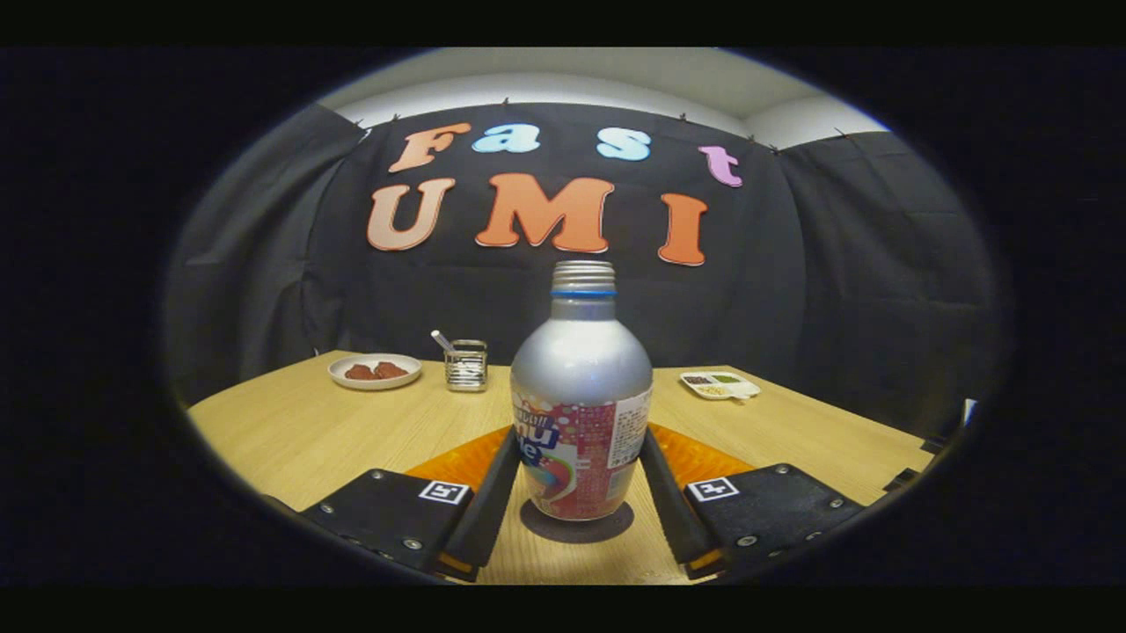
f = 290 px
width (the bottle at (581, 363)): 5.7 centimetres.
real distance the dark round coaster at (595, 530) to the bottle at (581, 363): 16.3 centimetres.
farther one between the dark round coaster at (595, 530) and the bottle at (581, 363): The dark round coaster.
